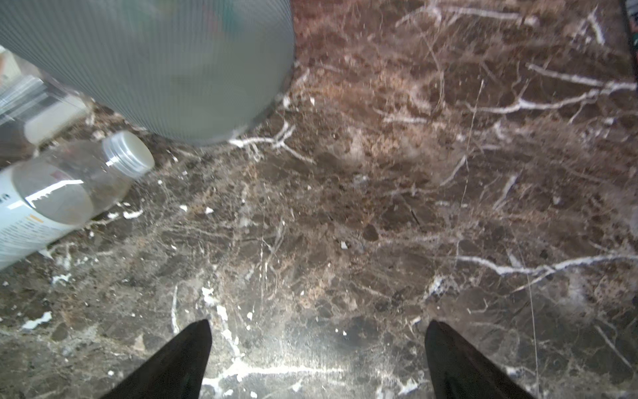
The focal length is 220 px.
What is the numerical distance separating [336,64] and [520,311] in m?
0.312

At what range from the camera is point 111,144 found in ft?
0.687

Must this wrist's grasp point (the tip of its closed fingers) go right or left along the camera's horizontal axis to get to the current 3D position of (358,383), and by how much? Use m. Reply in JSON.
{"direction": "right", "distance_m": 0.041}

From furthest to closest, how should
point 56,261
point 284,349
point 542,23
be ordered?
1. point 542,23
2. point 56,261
3. point 284,349

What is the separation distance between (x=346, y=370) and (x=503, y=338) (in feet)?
0.500

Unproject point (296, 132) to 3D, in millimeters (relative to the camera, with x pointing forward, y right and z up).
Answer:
(255, -22, 78)

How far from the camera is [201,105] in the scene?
0.678 feet

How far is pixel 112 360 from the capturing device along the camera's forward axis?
0.223 meters

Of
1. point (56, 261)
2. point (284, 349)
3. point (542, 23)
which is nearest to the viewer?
point (284, 349)

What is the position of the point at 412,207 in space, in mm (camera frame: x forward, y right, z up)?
(236, 102, -2)

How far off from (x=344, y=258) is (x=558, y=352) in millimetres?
213

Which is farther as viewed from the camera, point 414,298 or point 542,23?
point 542,23

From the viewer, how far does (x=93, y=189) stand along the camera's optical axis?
8.17 inches

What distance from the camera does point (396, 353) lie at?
214 millimetres

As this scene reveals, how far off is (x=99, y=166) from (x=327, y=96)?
23.5 cm

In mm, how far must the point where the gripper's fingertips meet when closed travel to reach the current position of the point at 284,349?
151

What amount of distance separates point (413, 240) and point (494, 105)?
173mm

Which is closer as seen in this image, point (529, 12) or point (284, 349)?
point (284, 349)

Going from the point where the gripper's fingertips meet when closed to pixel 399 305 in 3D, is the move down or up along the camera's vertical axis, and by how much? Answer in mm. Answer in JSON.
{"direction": "down", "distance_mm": 41}

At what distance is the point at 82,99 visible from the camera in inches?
10.74

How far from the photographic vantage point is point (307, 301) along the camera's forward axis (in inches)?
8.87

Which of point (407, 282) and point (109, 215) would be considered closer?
point (407, 282)

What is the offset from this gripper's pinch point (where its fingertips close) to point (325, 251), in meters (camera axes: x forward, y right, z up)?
(0.139, 0.011, 0.006)

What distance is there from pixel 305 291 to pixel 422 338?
0.120 meters

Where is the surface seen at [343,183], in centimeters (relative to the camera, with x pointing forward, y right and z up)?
(24.4, 3.0, 2.3)

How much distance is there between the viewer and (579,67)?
25.4 cm

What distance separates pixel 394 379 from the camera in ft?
0.691
